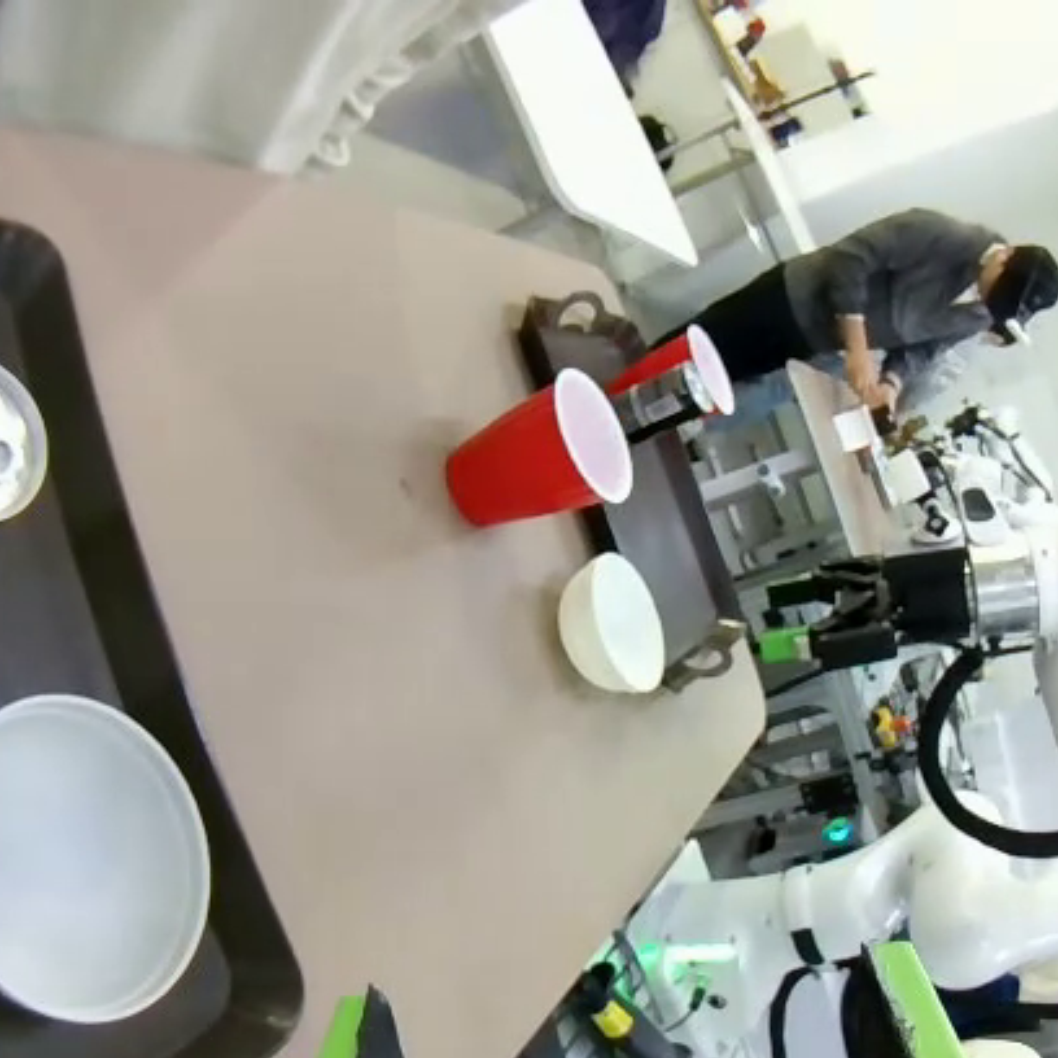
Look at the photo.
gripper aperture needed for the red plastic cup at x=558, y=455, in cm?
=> around 7.9 cm
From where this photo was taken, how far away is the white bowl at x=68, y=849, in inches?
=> around 13.3 in
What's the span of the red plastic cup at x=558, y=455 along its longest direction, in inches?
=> around 5.0 in
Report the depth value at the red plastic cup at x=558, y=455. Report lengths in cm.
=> around 61.4 cm
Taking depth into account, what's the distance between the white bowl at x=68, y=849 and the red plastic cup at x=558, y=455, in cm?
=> around 39.7 cm
